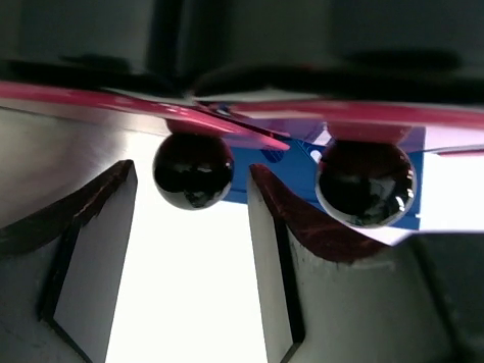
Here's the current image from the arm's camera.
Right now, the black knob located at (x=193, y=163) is one centimetre from the gripper tips.
